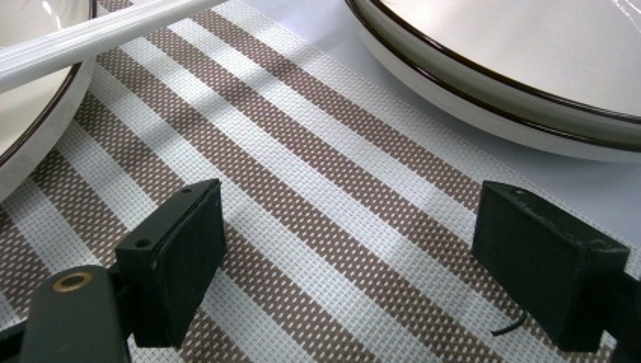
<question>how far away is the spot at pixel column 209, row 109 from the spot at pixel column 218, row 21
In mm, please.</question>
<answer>54 mm</answer>
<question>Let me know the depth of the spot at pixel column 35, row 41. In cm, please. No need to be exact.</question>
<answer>9 cm</answer>
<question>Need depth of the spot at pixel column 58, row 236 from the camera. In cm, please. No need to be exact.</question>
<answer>10 cm</answer>
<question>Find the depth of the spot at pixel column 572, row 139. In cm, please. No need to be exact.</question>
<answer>9 cm</answer>
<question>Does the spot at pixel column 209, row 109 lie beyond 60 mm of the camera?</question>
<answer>yes</answer>
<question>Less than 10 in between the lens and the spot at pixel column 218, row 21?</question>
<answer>yes</answer>
